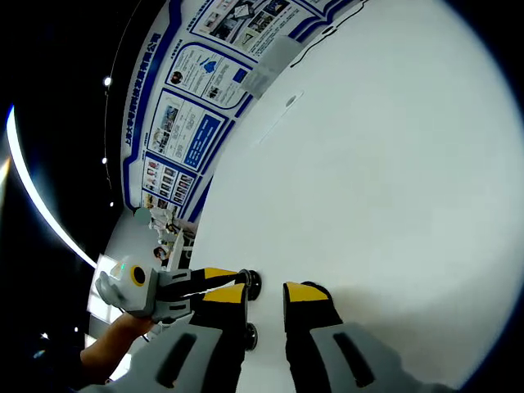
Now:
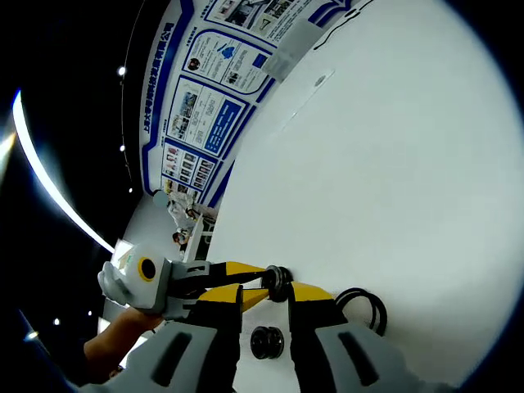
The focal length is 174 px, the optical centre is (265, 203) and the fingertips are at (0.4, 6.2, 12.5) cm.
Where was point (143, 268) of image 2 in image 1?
[135, 275]
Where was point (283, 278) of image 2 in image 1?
[252, 279]
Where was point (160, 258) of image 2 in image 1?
[149, 267]
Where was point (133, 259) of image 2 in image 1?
[127, 266]
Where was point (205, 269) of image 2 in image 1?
[187, 275]
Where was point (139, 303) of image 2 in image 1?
[132, 305]
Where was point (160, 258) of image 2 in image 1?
[148, 267]
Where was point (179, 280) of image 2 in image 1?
[165, 286]
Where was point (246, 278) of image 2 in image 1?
[222, 280]
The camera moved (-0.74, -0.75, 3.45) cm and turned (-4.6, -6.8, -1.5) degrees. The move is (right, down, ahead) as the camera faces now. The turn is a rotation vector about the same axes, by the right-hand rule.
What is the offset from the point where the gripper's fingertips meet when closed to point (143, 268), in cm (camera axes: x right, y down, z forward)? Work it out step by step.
Match in image 1: (135, 275)
Lens distortion: too large to triangulate
Estimated depth ~ 14.9 cm
Right of the camera ~ -13.7 cm
Down from the camera ~ 7.4 cm
From the fingertips = (right, down, depth) - fingertips = (-13.7, 7.4, 14.9) - (0.4, 6.2, 12.5) = (-14.1, 1.2, 2.4) cm
Is that point where the fingertips would close? no
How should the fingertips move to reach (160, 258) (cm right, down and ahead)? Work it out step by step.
Match in image 1: (149, 267)
Lens distortion: too large to triangulate
Estimated depth ~ 18.1 cm
Right of the camera ~ -13.1 cm
Down from the camera ~ 6.9 cm
From the fingertips = (right, down, depth) - fingertips = (-13.1, 6.9, 18.1) - (0.4, 6.2, 12.5) = (-13.5, 0.7, 5.6) cm
Is that point where the fingertips would close? no
